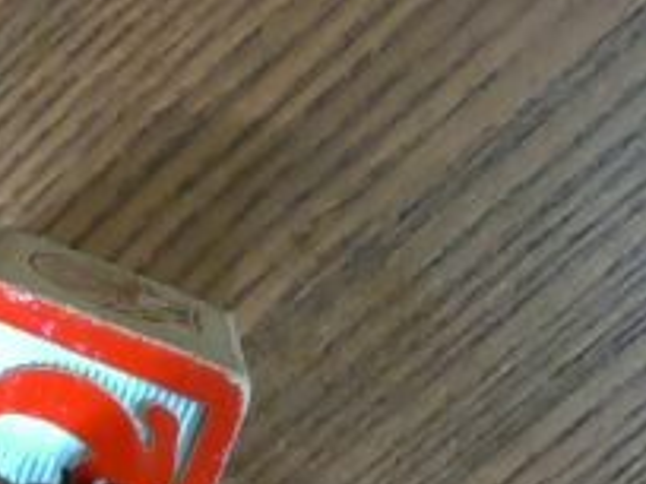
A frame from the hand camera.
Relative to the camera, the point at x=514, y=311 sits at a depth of 13.3 centimeters.
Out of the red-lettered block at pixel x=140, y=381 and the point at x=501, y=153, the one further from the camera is the point at x=501, y=153.
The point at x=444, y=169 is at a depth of 12.9 centimeters.
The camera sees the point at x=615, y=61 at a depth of 13.0 centimeters.
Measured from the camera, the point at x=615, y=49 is 13.0 centimeters away.
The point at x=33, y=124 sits 12.1 centimeters from the camera.
